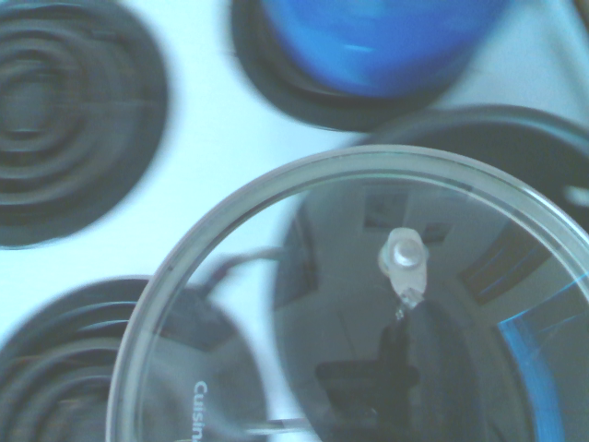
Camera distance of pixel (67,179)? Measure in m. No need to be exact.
I'd say 0.40 metres.
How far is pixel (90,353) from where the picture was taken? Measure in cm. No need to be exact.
It's about 36 centimetres away.
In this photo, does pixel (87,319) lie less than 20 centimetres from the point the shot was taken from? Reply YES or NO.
NO
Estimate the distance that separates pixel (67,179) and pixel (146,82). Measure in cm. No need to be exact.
The distance is about 9 centimetres.
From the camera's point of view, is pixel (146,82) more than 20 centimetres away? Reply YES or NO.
YES
